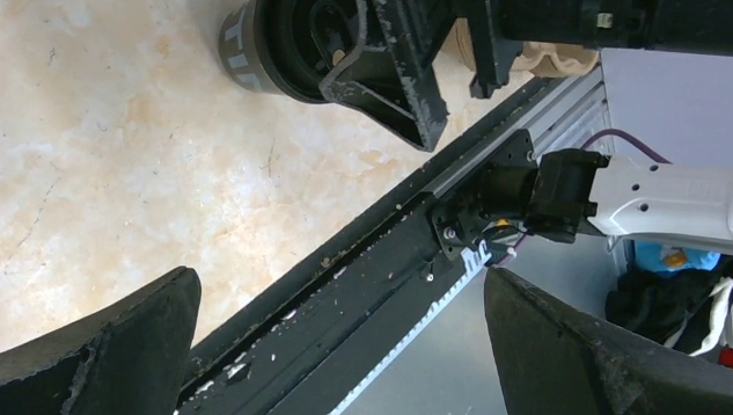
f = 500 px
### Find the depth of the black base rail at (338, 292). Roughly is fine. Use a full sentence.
Relative to the camera, the black base rail at (338, 292) sits at a depth of 0.48 meters.

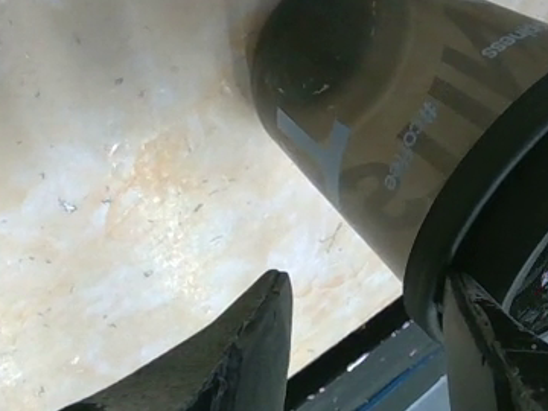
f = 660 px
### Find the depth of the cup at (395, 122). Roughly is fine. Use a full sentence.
Relative to the camera, the cup at (395, 122) sits at a depth of 0.15 meters.

